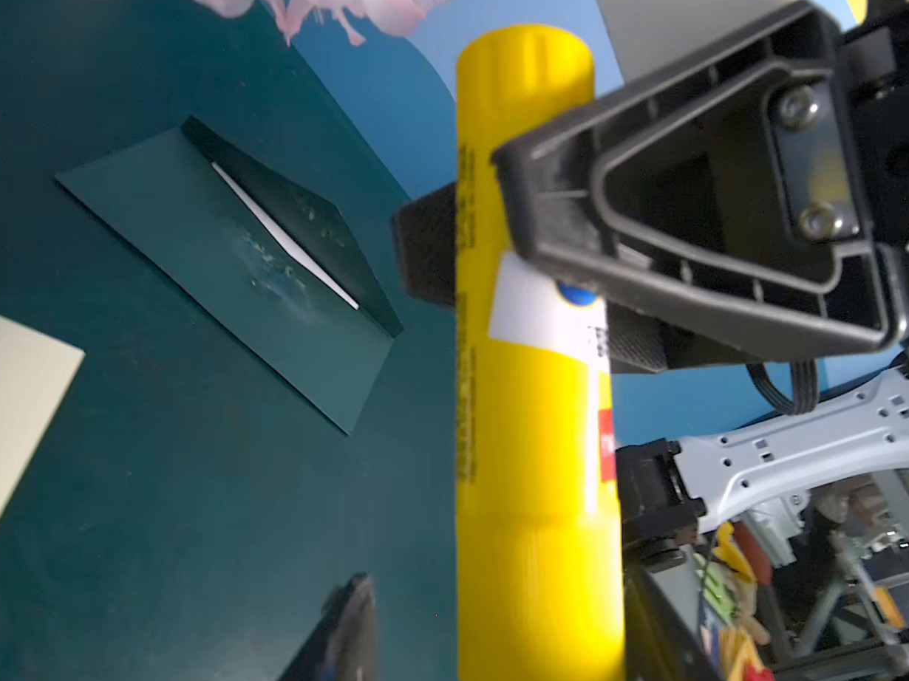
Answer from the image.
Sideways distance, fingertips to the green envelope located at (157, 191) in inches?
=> 8.5 left
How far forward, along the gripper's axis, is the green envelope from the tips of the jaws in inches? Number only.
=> 9.6
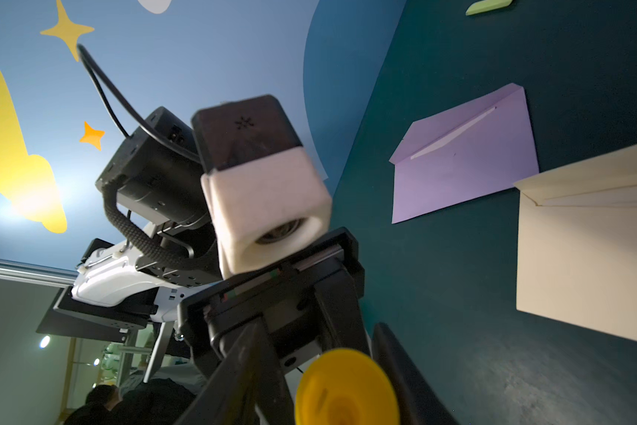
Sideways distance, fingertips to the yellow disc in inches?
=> 0.2 right
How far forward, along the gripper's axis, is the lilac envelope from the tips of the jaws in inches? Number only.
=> 10.5
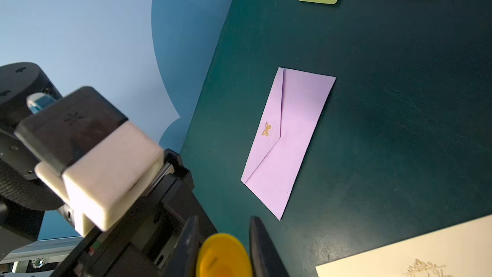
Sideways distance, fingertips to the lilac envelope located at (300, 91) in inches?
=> 5.1 right
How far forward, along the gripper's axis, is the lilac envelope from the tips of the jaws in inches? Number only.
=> 10.0
